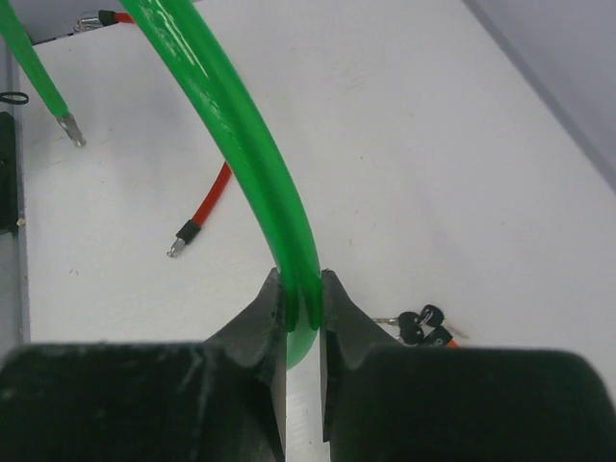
how far away is the spot at 405,220 from the camera in this shot
In metres, please. Round it.
The spot at 405,220 sits about 0.45 meters away.
how far away is the spot at 449,166 from the camera in this shot
In metres, please. Round it.
The spot at 449,166 sits about 0.48 meters away.
how far away is the spot at 396,112 from the camera in this shot
In metres, please. Round it.
The spot at 396,112 sits about 0.51 meters away.
how far away is the spot at 211,15 from the camera in this shot
In metres, please. Round it.
The spot at 211,15 sits about 0.61 meters away.
how far away is the spot at 453,189 from the camera in this shot
In metres, please. Round it.
The spot at 453,189 sits about 0.46 meters away.
how far away is the spot at 521,39 from the camera in this shot
In metres, please. Round it.
The spot at 521,39 sits about 0.56 meters away.
How much distance separates the camera from the spot at 432,87, in metres? Round it.
Close to 0.53 meters.
